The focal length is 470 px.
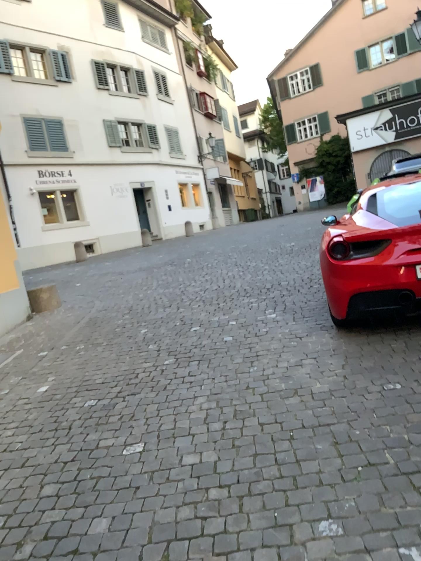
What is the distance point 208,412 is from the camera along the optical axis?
10.2ft

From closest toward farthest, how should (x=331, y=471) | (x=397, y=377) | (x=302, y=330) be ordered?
(x=331, y=471), (x=397, y=377), (x=302, y=330)

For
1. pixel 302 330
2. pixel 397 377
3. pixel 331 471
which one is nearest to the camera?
pixel 331 471

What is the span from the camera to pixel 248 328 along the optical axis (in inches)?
189

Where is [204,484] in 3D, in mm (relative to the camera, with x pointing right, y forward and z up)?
(-27, 2324, -1042)

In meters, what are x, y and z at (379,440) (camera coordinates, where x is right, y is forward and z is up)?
(0.87, 2.41, -0.86)

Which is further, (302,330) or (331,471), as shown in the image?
(302,330)

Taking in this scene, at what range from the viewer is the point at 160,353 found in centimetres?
466

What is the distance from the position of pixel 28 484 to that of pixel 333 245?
2804 mm

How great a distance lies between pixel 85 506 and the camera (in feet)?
7.63

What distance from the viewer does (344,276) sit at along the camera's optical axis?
3719 mm

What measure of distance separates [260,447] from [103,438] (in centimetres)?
107

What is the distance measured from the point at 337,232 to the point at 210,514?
259cm

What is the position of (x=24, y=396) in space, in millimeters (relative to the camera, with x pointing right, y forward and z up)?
(-1595, 4035, -1053)

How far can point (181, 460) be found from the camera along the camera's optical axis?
2.58m

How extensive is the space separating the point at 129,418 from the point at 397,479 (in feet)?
5.93

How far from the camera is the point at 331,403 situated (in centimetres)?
289

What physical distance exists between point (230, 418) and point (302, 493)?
35.1 inches

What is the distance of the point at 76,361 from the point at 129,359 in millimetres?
629

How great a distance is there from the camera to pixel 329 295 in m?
4.03

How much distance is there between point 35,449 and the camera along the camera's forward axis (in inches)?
119
